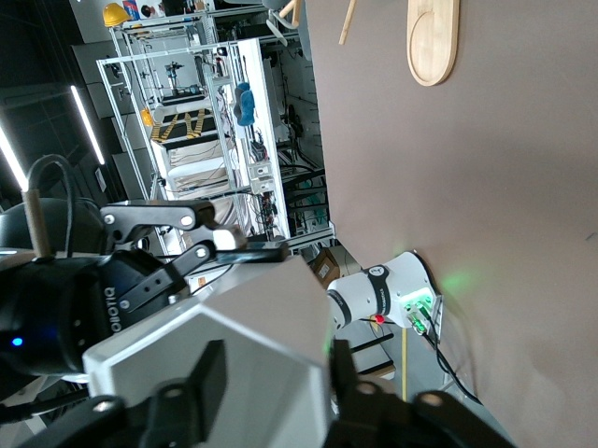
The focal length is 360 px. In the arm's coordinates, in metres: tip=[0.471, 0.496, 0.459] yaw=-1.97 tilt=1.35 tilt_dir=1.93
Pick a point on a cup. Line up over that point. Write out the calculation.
Cup: pixel (234, 344)
Spot straight below the gripper: (277, 356)
Gap right in the image ≈ -0.008 m
Gap up in the image ≈ 0.008 m
Image right, in the arm's axes = (cos(yaw), sin(yaw)) = (cos(-1.97), sin(-1.97)) = (-0.389, -0.921)
Image up, in the arm's axes = (-sin(yaw), cos(yaw)) = (0.921, -0.389)
Move = gap right · image right + gap up · image up = -0.008 · (-0.389, -0.921) + 0.008 · (0.921, -0.389) = (0.010, 0.004) m
Goal = tip + move = (0.471, 0.496) + (0.010, 0.004) = (0.481, 0.500) m
Distance to move = √(0.010² + 0.004²) = 0.011 m
Lined up before moving (within 0.02 m)? 0.011 < 0.02, so yes
